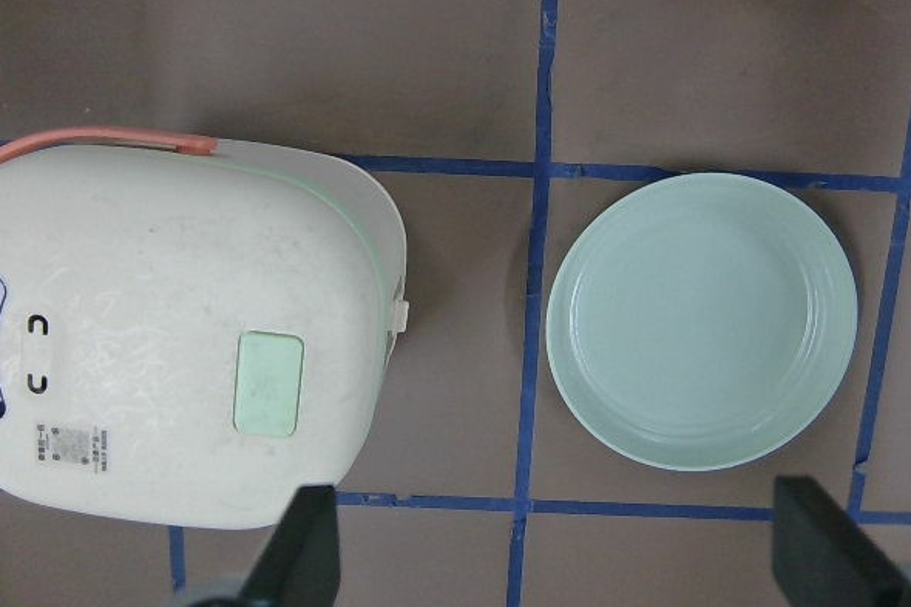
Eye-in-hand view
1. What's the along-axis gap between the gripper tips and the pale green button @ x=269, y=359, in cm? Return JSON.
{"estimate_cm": 13.6}
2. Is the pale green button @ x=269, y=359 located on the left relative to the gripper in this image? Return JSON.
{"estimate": true}
